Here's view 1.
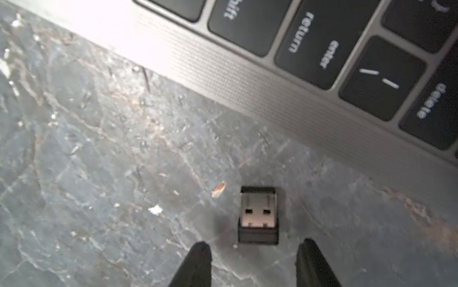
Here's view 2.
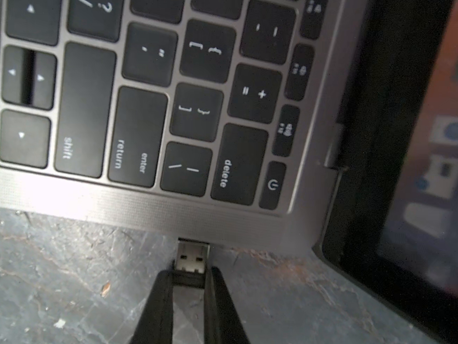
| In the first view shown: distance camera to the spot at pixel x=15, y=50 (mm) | 87 |
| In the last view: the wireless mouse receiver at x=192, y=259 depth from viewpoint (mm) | 97 |
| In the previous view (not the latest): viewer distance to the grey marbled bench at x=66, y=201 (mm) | 112 |
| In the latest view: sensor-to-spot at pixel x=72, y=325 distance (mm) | 95 |
